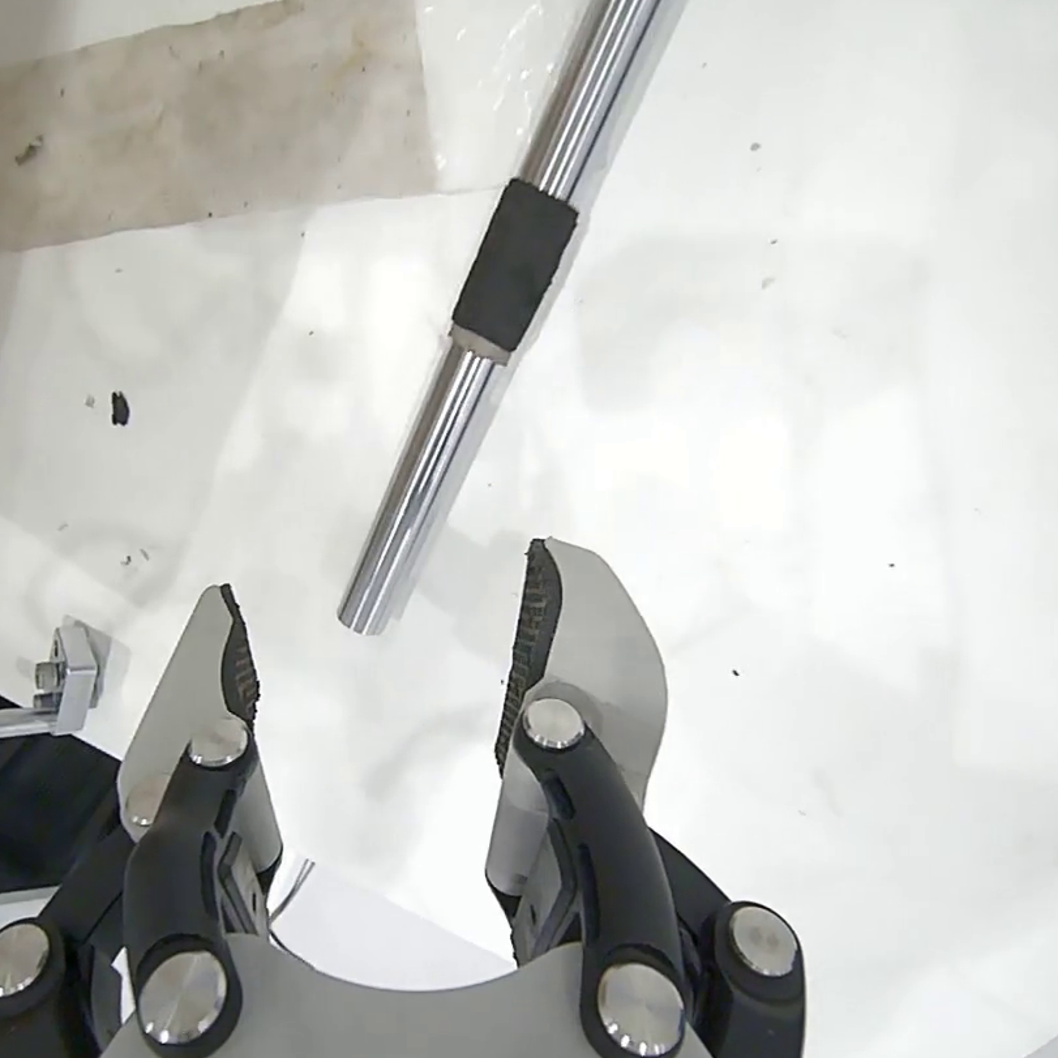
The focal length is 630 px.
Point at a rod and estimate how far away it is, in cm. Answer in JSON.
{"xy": [611, 51], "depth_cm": 13.2}
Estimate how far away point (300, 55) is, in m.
0.148
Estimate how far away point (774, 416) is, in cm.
15.1
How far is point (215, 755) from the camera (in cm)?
8.5
